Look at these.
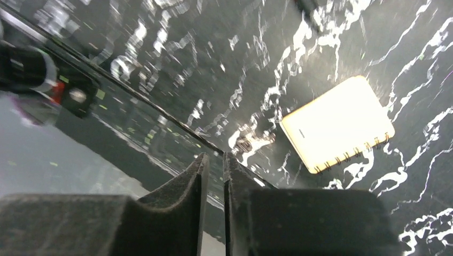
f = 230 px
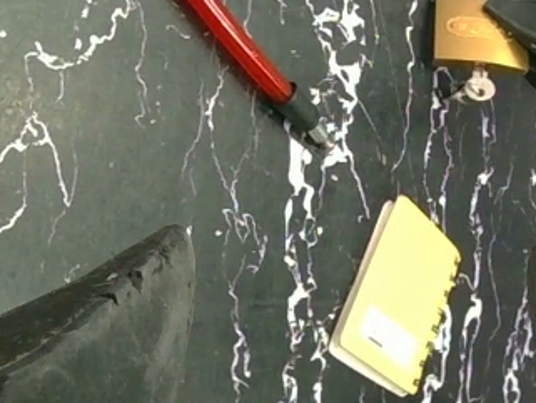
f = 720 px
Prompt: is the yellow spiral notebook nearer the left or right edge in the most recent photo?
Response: right

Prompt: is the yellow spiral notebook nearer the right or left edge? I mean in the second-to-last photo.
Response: right

